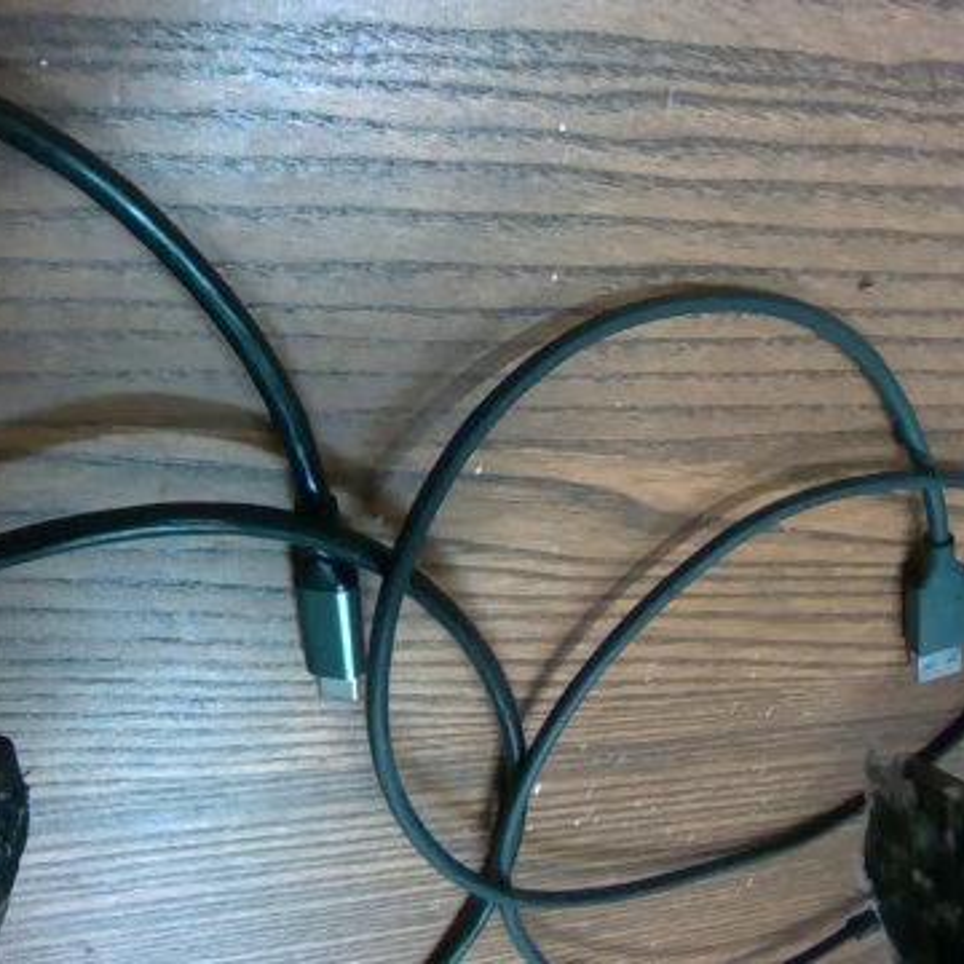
The along-axis distance from the fingertips to the plug @ (933,574) works out to 105 mm.
For alignment with the plug @ (933,574), the direction of travel is right.
